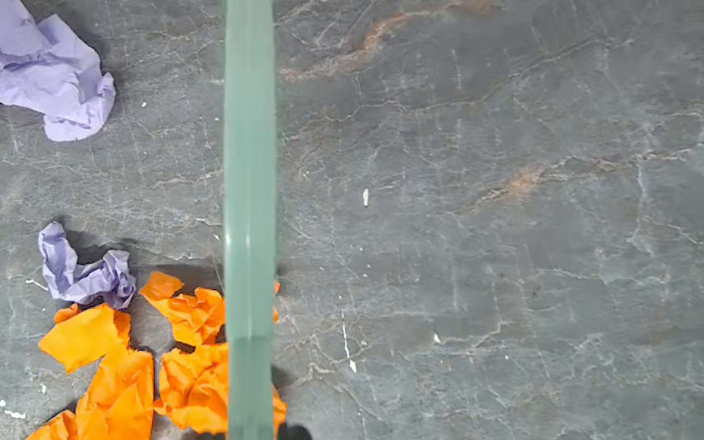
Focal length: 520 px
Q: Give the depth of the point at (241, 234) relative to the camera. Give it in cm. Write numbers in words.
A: Nine centimetres.
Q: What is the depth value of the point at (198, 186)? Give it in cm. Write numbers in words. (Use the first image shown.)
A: Thirty centimetres.
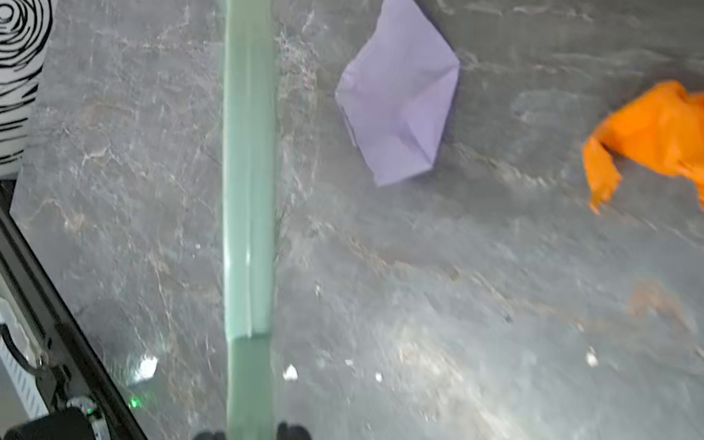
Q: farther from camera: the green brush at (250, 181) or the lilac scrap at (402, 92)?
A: The lilac scrap.
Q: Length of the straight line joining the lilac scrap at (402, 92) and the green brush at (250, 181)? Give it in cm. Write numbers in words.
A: Seventeen centimetres.
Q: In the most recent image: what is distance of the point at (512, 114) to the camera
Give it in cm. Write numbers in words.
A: Twenty-three centimetres.
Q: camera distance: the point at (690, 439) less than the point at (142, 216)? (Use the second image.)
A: Yes.
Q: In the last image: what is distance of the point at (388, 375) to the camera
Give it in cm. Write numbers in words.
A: Twenty-seven centimetres.
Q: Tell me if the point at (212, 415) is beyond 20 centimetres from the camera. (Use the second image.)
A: Yes.
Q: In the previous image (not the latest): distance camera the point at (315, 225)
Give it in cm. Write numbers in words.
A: Thirty centimetres.
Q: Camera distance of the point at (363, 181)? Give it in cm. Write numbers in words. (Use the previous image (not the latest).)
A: Thirty centimetres.
